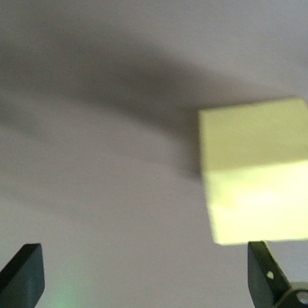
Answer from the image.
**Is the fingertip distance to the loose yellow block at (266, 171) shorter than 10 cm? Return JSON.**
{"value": true}

